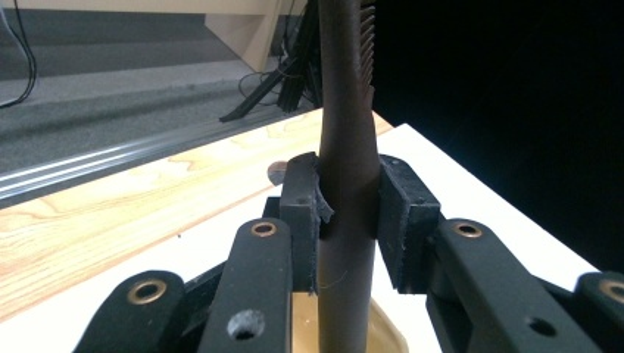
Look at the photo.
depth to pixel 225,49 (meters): 1.97
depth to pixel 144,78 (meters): 1.53
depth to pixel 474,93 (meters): 0.97
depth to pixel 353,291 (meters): 0.10
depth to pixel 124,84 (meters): 1.46
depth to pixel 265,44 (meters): 1.82
